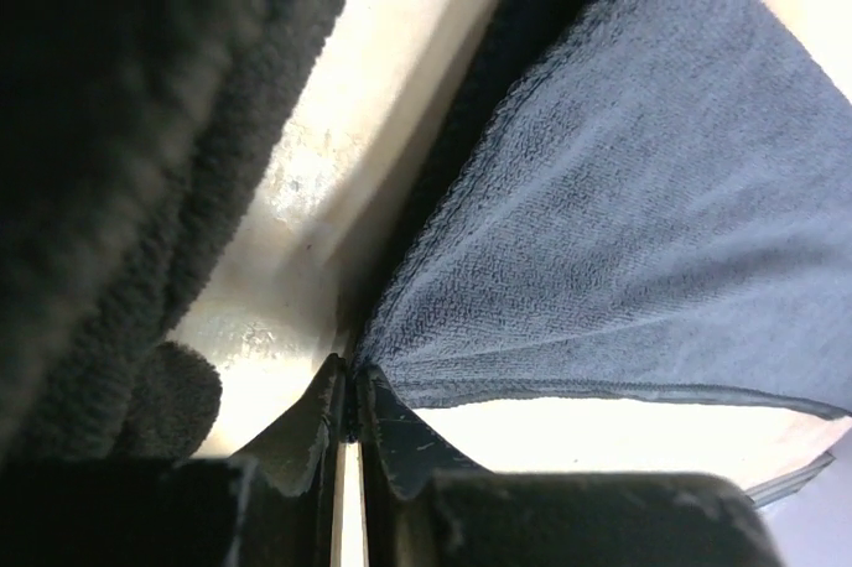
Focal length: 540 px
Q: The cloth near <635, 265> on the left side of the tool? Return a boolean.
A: False
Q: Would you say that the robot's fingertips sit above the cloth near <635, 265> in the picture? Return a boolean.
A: False.
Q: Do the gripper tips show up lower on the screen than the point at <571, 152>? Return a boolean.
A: True.
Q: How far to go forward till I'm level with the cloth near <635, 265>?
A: 0.04 metres.
